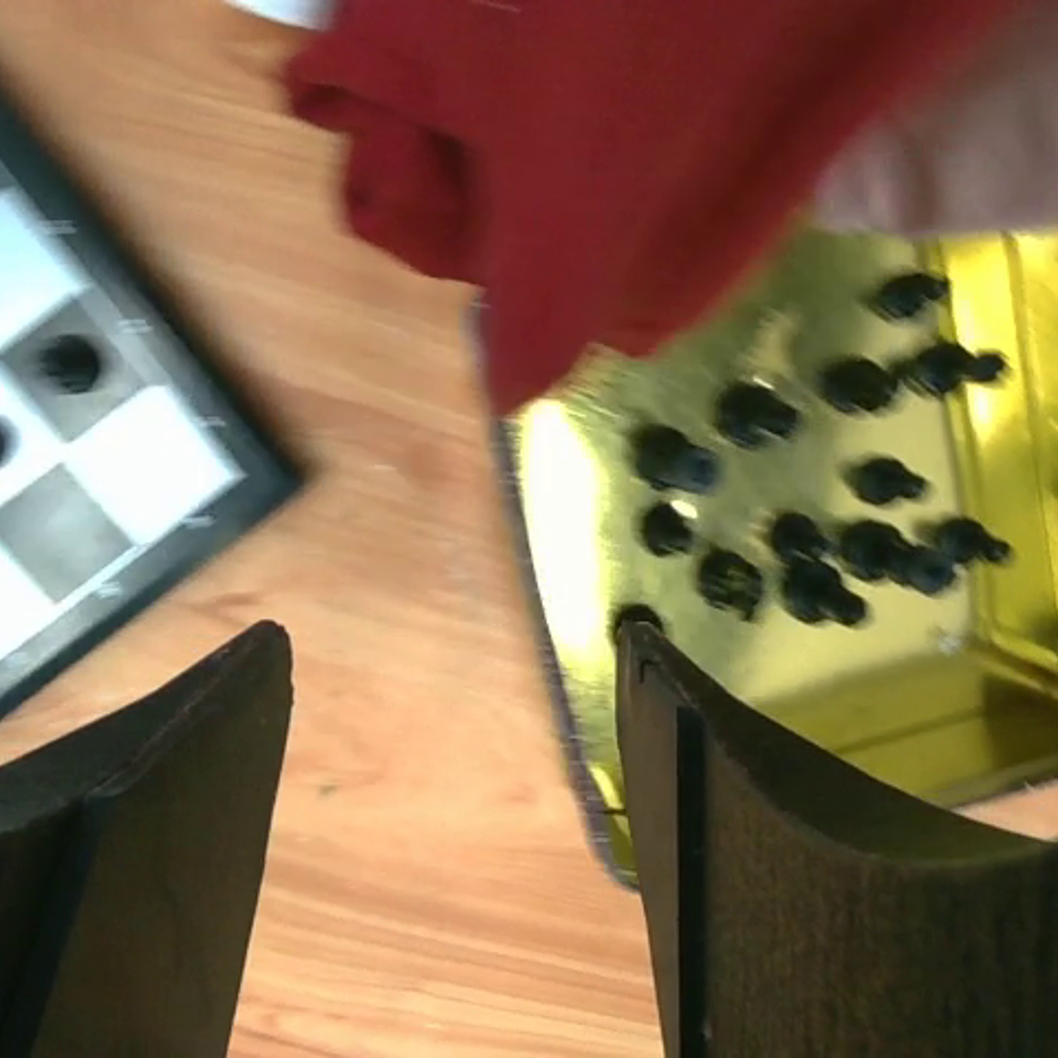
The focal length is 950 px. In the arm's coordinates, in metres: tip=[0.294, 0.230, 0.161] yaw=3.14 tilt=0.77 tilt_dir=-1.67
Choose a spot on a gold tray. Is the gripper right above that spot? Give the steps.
Gold tray: pixel (1001, 684)
Where the gripper would land: (428, 543)
Error right in the picture ≈ 0.186 m
Error up in the picture ≈ -0.048 m
Picture right, in the arm's axes = (cos(yaw), sin(yaw)) = (cos(3.14), sin(3.14)) = (-1.000, 0.002)
Picture up, in the arm's axes = (-sin(yaw), cos(yaw)) = (-0.002, -1.000)
Move = error right × picture right + error up × picture up = 0.186 × (-1.000, 0.002) + (-0.048) × (-0.002, -1.000) = (-0.186, 0.048) m
New position = tip + move = (0.294, 0.230) + (-0.186, 0.048) = (0.108, 0.278) m
Distance to move = √((-0.186)² + 0.048²) = 0.192 m
Lined up (within 0.02 m)? 0.192 ≥ 0.02, so no
